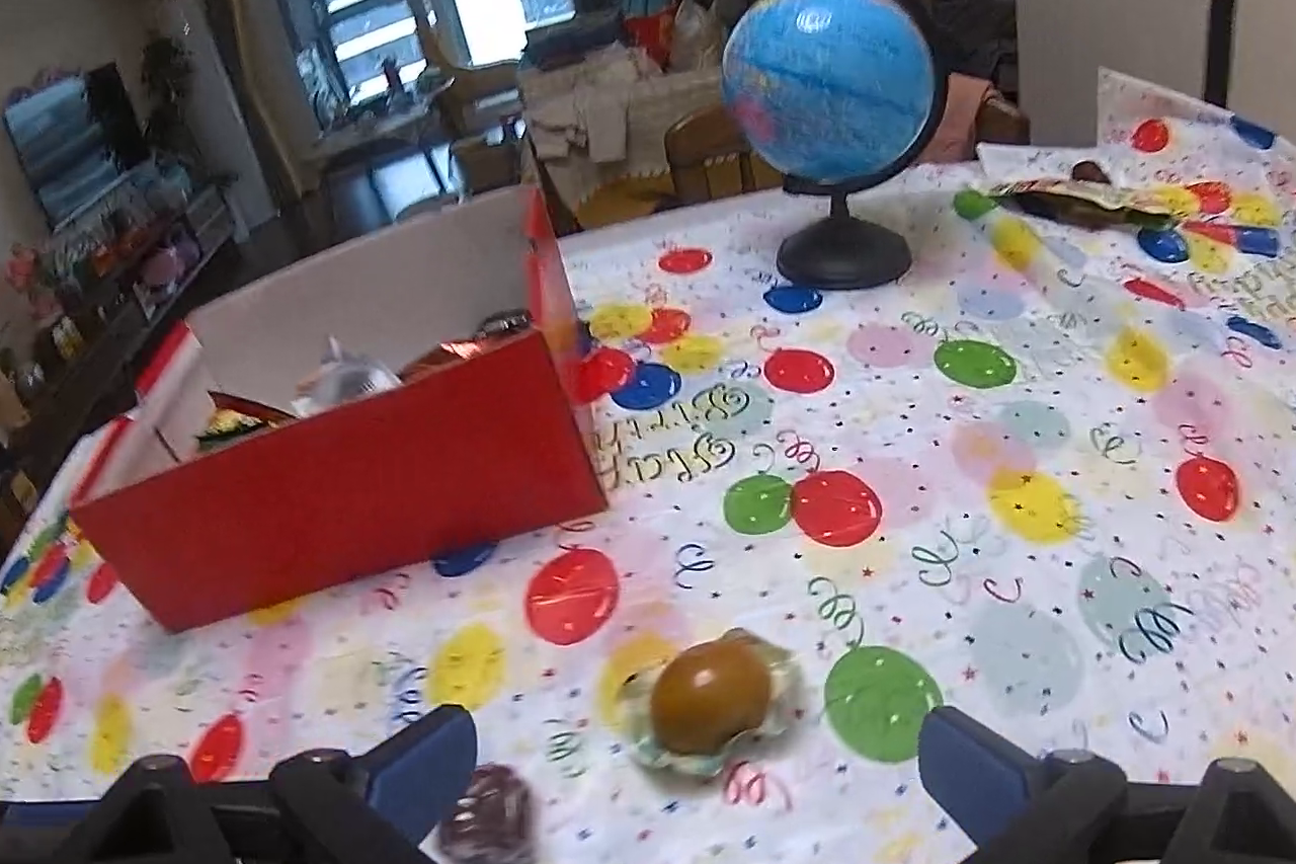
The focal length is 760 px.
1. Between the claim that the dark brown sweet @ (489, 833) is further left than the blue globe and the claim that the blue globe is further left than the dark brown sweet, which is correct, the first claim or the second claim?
the first claim
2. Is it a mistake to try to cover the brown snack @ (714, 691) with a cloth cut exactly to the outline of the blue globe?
no
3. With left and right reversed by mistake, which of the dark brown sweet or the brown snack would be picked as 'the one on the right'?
the dark brown sweet
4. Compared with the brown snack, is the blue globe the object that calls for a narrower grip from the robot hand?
no
